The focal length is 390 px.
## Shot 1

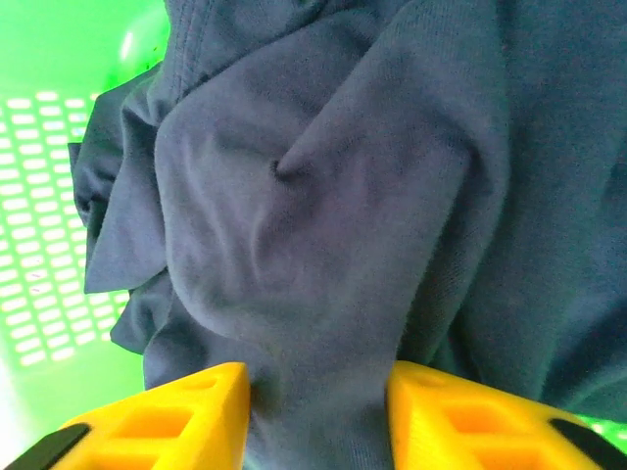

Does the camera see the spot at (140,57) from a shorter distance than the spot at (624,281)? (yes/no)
no
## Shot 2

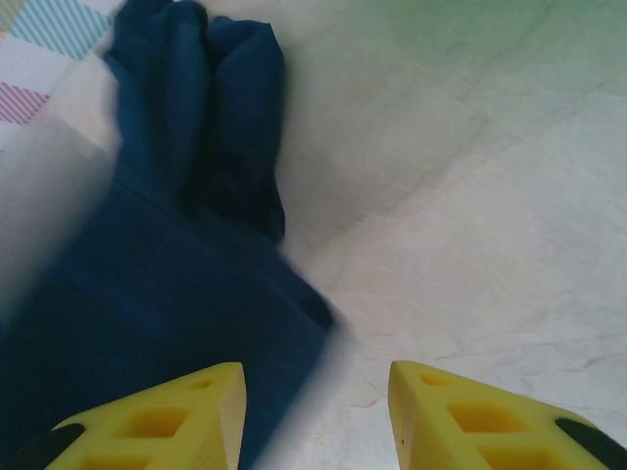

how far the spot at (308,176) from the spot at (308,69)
8.7 centimeters
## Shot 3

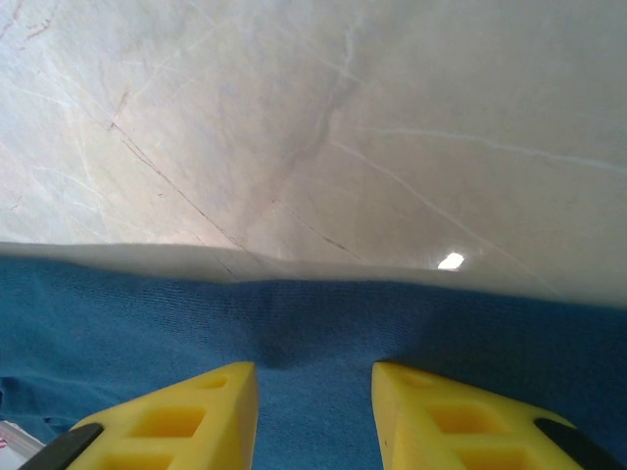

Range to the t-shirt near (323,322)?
8.9 centimeters
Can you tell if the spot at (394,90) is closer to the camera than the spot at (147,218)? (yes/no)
yes
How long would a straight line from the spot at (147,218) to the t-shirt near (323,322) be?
5.5 centimeters
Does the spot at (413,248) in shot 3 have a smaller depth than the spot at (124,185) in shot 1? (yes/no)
yes
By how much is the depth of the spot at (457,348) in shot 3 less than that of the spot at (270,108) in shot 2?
23.9 centimeters
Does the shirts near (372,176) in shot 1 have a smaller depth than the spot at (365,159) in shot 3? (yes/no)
no
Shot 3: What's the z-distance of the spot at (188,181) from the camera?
8.9 centimeters
